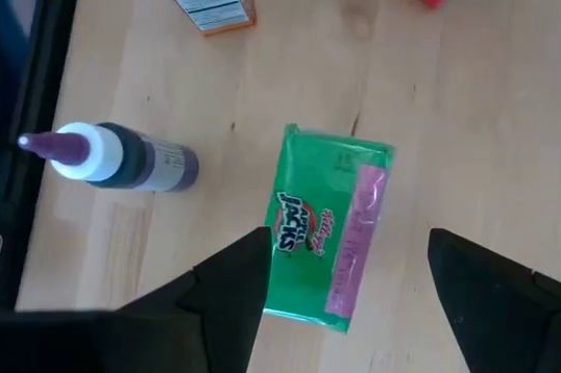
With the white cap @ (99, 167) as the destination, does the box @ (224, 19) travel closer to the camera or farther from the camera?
closer
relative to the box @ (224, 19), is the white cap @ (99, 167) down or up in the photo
down
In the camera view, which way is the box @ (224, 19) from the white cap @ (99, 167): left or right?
right
